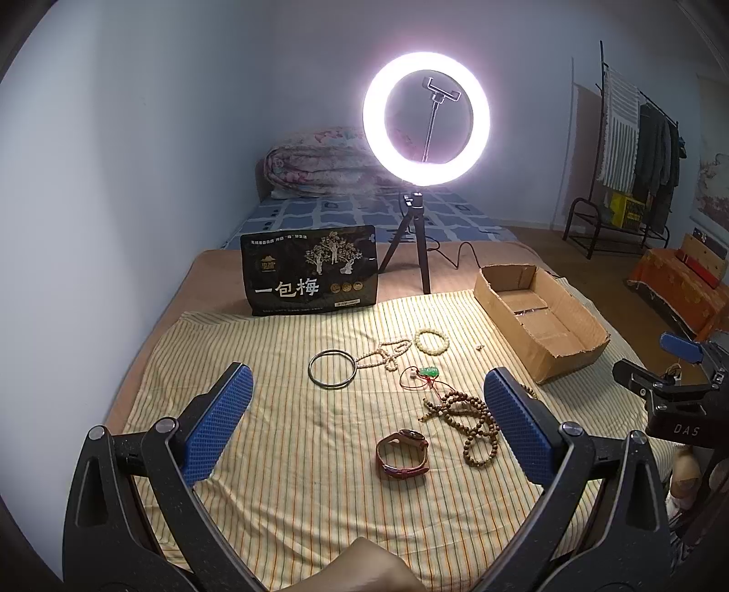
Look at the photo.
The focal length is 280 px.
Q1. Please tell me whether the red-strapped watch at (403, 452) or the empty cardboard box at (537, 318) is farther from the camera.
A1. The empty cardboard box.

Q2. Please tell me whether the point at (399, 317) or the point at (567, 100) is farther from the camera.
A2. The point at (567, 100).

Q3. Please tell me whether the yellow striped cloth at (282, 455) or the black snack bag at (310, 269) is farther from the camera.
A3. The black snack bag.

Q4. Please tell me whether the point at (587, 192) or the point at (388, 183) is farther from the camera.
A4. The point at (587, 192).

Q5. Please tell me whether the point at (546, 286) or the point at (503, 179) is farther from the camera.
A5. The point at (503, 179).

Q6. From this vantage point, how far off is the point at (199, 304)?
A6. 50.5 centimetres.

